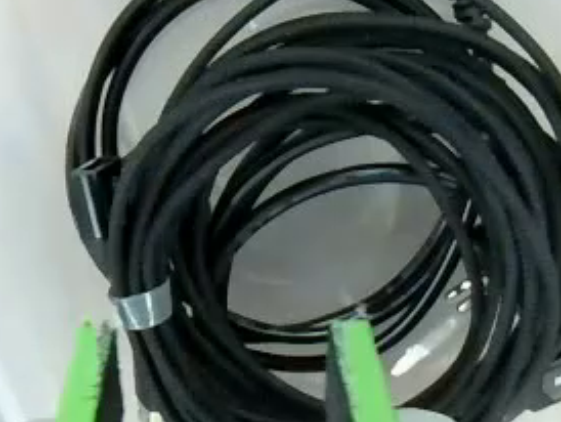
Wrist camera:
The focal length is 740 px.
Out of the spot at pixel (271, 349) and the spot at pixel (140, 277), which one is the farther away?
A: the spot at pixel (271, 349)
B: the spot at pixel (140, 277)
Answer: A
I'd like the distance from the camera to the spot at pixel (539, 214).
A: 0.22 m
B: 0.05 m
C: 0.11 m
D: 0.03 m
Answer: A
Estimate depth: the spot at pixel (170, 308).
A: 0.44 m
B: 0.23 m
C: 0.12 m
D: 0.86 m
Answer: B
What depth would a depth sensor at the camera report for the spot at pixel (484, 218)?
A: 0.55 m
B: 0.35 m
C: 0.23 m
Answer: C
Please report the distance between the lens and the spot at pixel (557, 37).
A: 0.47 m
B: 0.82 m
C: 0.27 m
Answer: C
